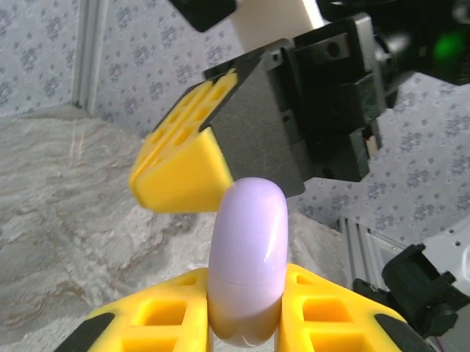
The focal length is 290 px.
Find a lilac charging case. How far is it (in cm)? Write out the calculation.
Pixel: (248, 249)
Edges: (210, 257), (286, 266)
Apparent size = √((286 - 210)² + (266 - 257)²) = 77 px
Actual size ≈ 1.9 cm
Distance from the camera = focal length × actual size / apparent size = 290 × 1.9 / 77 = 7.2 cm
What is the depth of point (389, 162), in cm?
63.7
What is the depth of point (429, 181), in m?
0.631
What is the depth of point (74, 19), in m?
0.647
